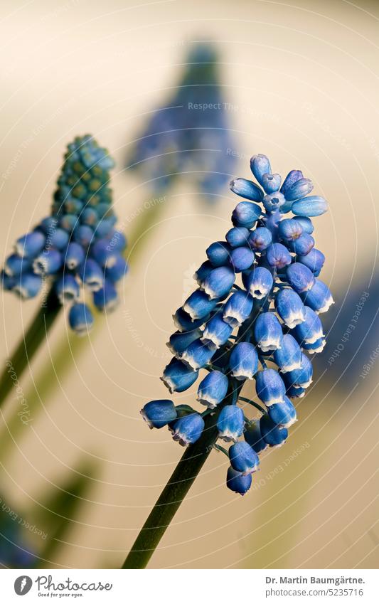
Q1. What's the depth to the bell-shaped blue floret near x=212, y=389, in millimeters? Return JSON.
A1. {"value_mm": 145}

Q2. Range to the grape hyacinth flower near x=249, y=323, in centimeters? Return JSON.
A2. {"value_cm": 14.7}

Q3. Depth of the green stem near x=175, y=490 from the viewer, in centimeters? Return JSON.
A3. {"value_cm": 15.0}

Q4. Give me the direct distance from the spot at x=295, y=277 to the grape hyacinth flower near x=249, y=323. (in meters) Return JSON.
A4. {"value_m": 0.009}

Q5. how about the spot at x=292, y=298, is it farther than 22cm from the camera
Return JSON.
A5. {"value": false}

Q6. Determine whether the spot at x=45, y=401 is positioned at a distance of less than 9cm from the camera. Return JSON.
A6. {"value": false}

